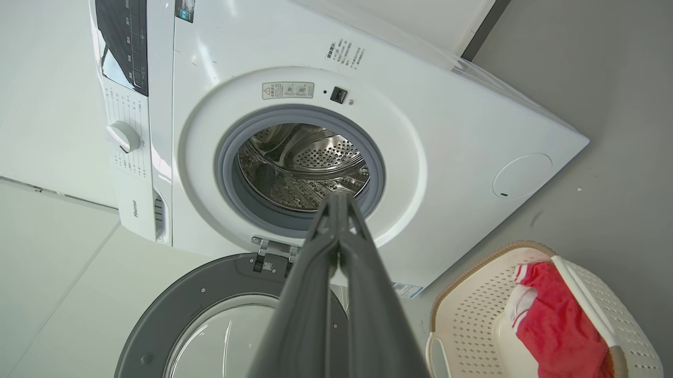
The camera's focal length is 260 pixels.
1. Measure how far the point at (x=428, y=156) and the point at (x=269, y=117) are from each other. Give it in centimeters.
28.5 centimeters
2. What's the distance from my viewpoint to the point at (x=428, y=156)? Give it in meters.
0.465 meters
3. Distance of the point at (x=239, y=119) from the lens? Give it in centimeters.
44.2 centimeters
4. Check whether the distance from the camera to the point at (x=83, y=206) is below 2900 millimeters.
yes
